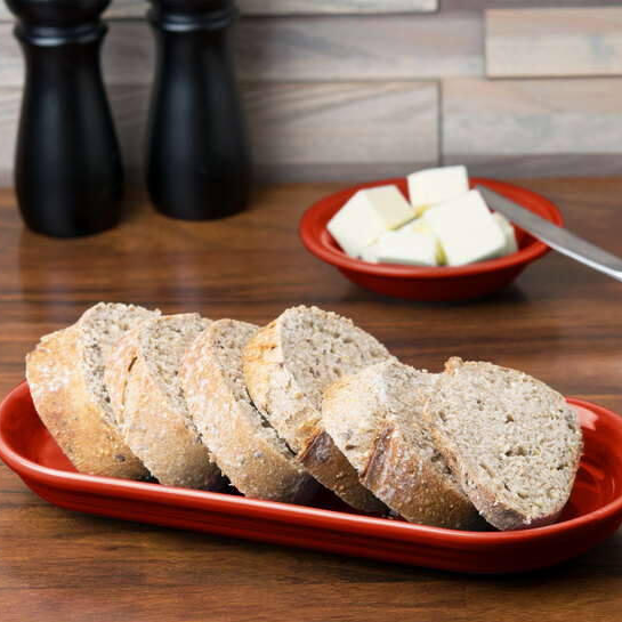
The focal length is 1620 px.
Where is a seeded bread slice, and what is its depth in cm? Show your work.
Pixel: (303, 384)
Edges: (291, 308), (350, 505)
Span in the image = sqrt((350 - 291)^2 + (505 - 308)^2) = 206 px
Real span ≈ 8.3 cm
Distance = focal length * real span / span in the image = 1620 * 8.3 / 206 = 65.3 cm
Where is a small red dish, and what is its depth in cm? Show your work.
Pixel: (428, 274)
Edges: (303, 242), (547, 251)
Span in the image = sqrt((547 - 303)^2 + (251 - 242)^2) = 244 px
Real span ≈ 12.8 cm
Distance = focal length * real span / span in the image = 1620 * 12.8 / 244 = 85.0 cm
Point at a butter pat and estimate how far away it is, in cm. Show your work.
Pixel: (369, 217)
Edges: (333, 239), (404, 196)
Span in the image = sqrt((404 - 333)^2 + (239 - 196)^2) = 83 px
Real span ≈ 4.5 cm
Distance = focal length * real span / span in the image = 1620 * 4.5 / 83 = 87.8 cm
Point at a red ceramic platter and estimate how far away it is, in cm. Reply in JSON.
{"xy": [342, 528], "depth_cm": 60.7}
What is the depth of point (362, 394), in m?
0.629
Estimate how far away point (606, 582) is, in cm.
62.0
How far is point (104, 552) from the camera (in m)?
0.647
